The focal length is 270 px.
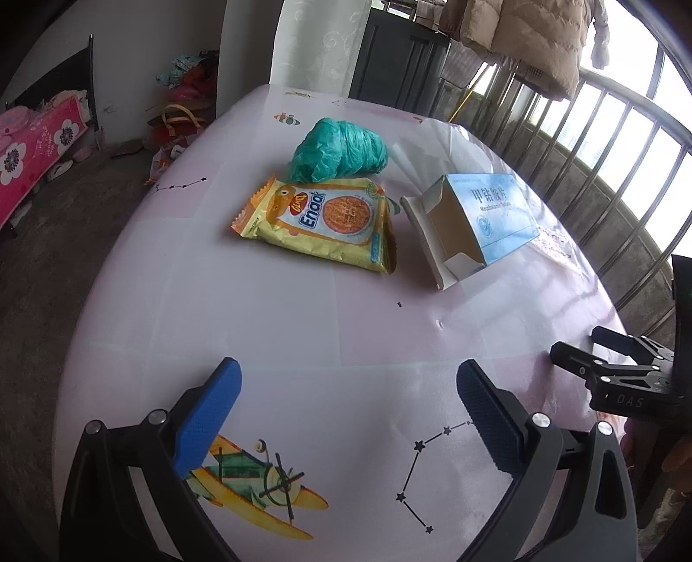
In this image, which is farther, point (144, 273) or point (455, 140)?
point (455, 140)

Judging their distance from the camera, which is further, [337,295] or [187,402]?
[337,295]

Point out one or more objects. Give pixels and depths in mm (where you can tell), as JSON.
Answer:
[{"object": "crumpled green plastic bag", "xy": [340, 151], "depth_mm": 188}, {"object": "yellow biscuit wrapper", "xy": [320, 222], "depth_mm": 179}, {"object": "metal railing", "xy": [610, 142]}, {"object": "pink floral cover", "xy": [30, 146]}, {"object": "empty blue tablet box", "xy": [475, 225], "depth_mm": 158}]

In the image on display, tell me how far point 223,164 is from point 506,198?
261 mm

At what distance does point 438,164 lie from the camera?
0.732 feet

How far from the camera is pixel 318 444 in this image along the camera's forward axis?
0.101m

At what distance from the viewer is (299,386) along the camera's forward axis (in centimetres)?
11.5

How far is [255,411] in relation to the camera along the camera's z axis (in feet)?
0.339

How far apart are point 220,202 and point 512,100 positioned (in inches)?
66.09

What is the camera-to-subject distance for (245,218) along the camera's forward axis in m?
0.157

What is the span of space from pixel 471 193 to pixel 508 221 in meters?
0.048

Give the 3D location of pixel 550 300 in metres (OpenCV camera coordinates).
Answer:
(0.200, 0.010, 0.202)

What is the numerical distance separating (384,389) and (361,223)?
11.3 cm

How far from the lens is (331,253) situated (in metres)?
0.161

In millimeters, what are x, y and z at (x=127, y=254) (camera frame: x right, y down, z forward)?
(-147, -24, 133)

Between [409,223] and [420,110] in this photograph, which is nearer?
[409,223]

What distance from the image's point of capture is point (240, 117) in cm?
30.4

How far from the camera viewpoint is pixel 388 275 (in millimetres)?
170
